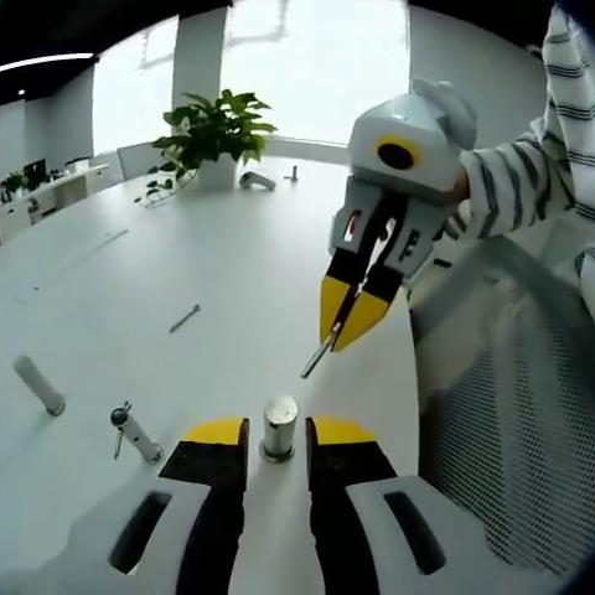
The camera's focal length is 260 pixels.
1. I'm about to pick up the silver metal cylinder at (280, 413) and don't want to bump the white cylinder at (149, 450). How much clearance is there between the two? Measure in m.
Approximately 0.07m
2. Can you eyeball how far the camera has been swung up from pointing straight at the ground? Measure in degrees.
Approximately 54°
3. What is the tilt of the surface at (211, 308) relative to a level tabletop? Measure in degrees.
Approximately 0°
